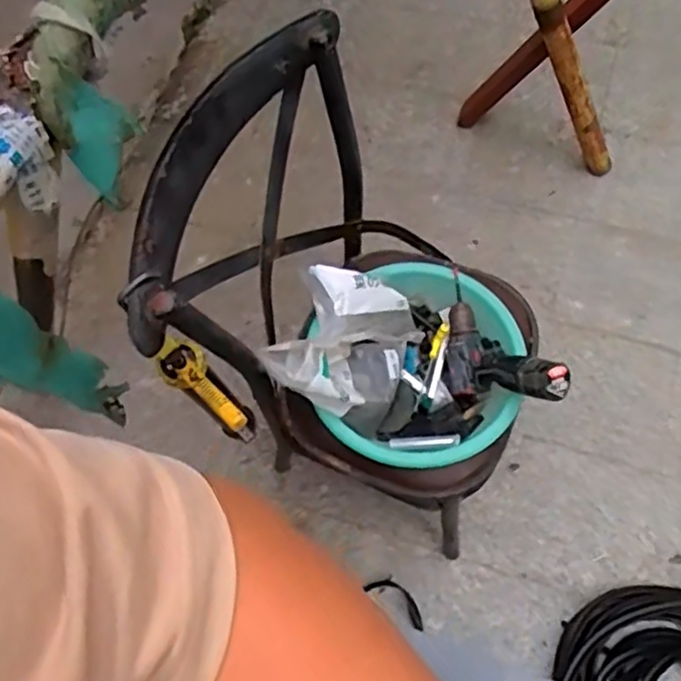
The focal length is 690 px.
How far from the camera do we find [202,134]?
0.815 metres

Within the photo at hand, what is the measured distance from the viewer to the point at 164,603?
21.2 centimetres

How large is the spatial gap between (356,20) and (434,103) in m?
0.516

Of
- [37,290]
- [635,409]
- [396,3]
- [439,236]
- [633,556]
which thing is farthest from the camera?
[396,3]

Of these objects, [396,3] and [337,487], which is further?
[396,3]

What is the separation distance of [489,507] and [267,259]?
0.814 meters

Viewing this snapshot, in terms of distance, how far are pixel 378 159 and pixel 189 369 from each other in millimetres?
1167

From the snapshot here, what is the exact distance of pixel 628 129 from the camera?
192.0 cm

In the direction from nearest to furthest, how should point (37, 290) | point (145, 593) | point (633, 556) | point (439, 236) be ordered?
point (145, 593) < point (37, 290) < point (633, 556) < point (439, 236)

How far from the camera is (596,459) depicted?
1.555 metres

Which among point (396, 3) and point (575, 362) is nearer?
point (575, 362)

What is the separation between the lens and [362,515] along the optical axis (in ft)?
5.032

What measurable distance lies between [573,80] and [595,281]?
493 mm

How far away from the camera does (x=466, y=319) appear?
1066mm

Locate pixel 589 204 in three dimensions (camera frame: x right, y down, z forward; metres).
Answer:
(0.665, -0.364, 1.837)

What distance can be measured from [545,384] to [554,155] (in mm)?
1196

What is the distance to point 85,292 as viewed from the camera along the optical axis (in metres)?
1.801

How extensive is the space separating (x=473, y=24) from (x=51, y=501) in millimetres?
2316

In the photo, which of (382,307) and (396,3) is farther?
(396,3)

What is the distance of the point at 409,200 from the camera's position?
184.1 centimetres

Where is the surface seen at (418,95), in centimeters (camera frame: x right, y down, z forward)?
(22.6, -70.6, 198.6)

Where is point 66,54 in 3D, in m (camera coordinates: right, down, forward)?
(-0.228, -0.238, 0.573)

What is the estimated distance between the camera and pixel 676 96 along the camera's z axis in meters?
1.987
